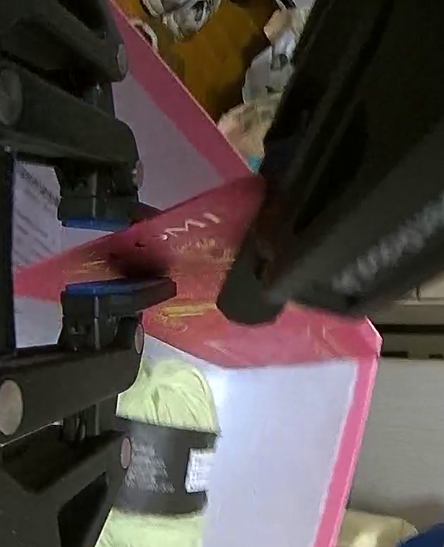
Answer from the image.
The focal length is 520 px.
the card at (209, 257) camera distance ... 5.3 inches.
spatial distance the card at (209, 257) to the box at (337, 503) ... 8.0 inches.
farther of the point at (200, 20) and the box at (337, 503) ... The point at (200, 20).
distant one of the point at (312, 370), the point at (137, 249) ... The point at (312, 370).
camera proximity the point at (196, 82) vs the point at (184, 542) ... The point at (184, 542).
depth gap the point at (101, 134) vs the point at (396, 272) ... 0.9 inches.
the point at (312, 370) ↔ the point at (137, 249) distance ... 9.0 inches.
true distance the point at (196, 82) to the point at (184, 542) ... 50.6 inches.
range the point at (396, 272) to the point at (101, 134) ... 2.1 inches.
